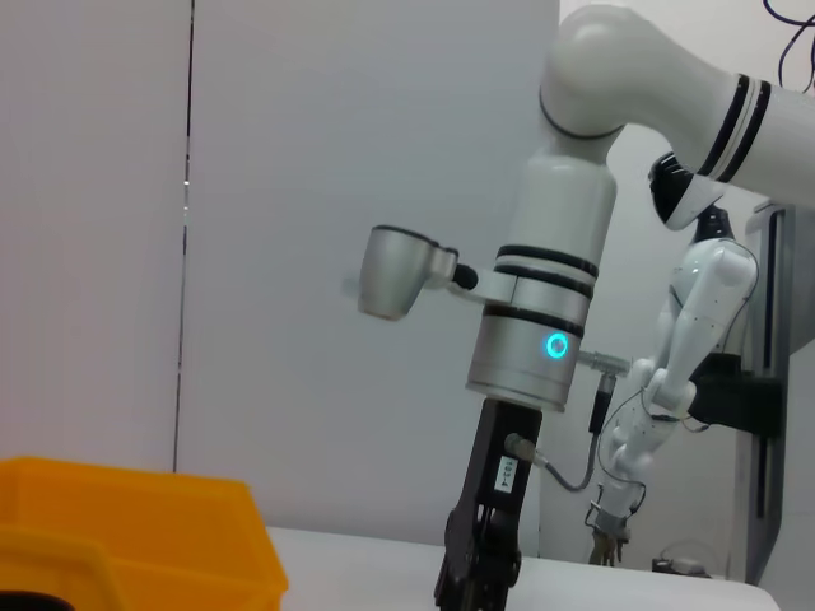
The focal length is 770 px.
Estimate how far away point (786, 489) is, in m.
1.85
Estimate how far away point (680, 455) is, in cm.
219.0
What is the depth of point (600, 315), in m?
2.30
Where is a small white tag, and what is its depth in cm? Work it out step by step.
Position in the image: (507, 467)
Opposite edges: (502, 492), (510, 457)
Size in pixels = sqrt((510 - 502)^2 + (492 - 457)^2) = 36 px
True size ≈ 2.4 cm
Distance from the camera = focal length * true size / size in pixels = 770 * 2.4 / 36 = 51.3 cm
